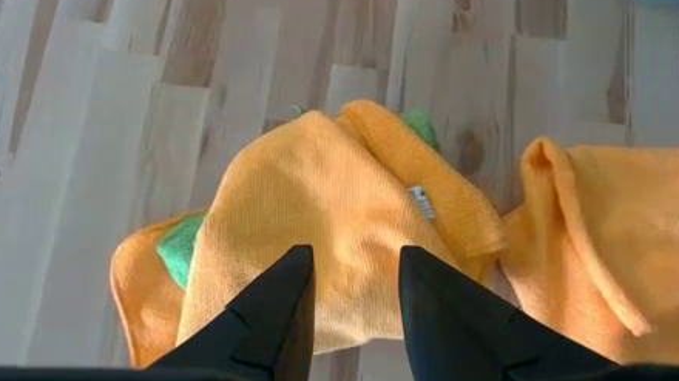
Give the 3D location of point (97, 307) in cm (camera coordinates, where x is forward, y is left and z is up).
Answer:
(33.5, 16.6, -8.1)

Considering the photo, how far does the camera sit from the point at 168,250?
32.2 centimetres

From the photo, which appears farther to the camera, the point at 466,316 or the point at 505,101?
the point at 505,101

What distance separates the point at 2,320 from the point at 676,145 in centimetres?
49.4

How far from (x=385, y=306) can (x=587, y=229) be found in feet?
0.478

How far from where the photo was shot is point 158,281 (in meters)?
0.332

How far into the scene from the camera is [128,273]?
0.327 m

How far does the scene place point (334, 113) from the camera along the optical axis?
369mm

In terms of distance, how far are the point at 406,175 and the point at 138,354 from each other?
21.2 centimetres

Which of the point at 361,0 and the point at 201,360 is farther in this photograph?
the point at 361,0

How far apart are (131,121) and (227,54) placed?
0.287 ft

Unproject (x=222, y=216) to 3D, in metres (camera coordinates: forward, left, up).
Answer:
(0.294, 0.069, -0.015)

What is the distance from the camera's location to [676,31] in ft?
1.283

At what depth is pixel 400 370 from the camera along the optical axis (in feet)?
1.095

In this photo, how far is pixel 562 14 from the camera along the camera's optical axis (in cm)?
39.2

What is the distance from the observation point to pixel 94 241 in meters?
0.345

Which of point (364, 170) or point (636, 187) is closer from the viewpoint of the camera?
point (364, 170)

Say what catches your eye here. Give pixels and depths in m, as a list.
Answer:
- green towel [178, 249]: 0.320 m
- orange microfiber towel [314, 204]: 0.306 m
